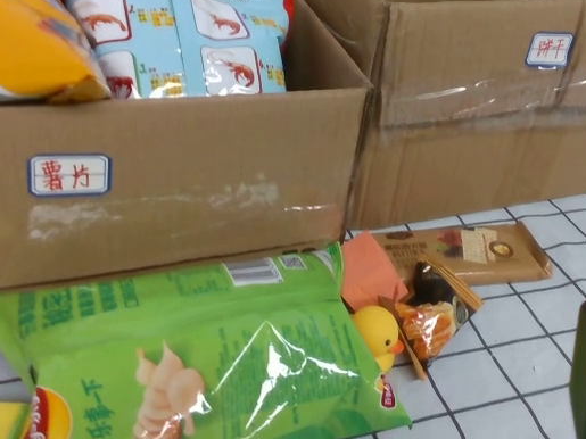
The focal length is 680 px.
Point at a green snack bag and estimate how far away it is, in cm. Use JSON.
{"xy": [241, 350], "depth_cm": 34.3}
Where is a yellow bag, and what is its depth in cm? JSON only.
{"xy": [47, 52], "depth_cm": 30.9}
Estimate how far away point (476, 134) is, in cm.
50.8
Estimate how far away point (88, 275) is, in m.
0.39
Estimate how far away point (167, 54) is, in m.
0.40
